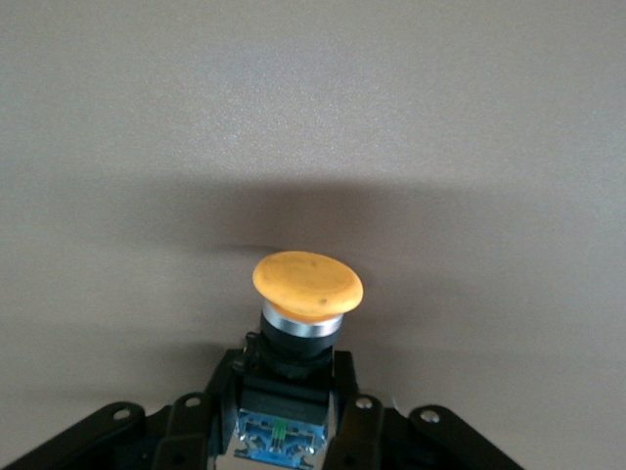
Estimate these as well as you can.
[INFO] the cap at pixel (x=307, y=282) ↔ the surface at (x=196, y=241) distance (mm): 58
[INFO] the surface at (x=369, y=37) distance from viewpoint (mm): 146
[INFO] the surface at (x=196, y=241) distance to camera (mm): 159
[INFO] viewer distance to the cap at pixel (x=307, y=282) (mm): 128
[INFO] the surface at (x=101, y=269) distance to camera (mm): 160
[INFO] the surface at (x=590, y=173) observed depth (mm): 155
